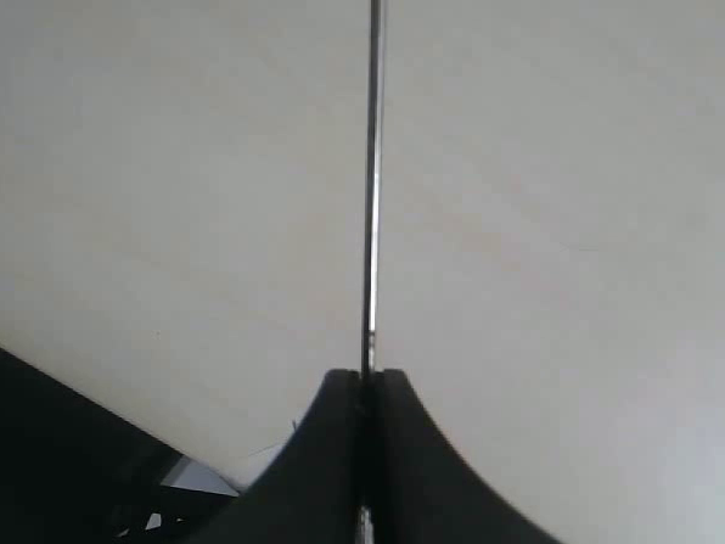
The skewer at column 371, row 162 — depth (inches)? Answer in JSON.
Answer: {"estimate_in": 11.8}
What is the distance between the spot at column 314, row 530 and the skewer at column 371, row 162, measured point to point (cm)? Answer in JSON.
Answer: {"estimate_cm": 24.7}
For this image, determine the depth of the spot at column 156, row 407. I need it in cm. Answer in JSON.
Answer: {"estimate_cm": 30.7}
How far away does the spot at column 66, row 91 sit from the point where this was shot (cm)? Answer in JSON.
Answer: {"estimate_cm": 29.2}
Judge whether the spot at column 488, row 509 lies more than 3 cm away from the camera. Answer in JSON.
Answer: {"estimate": true}
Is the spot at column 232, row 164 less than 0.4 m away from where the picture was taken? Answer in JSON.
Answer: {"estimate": true}
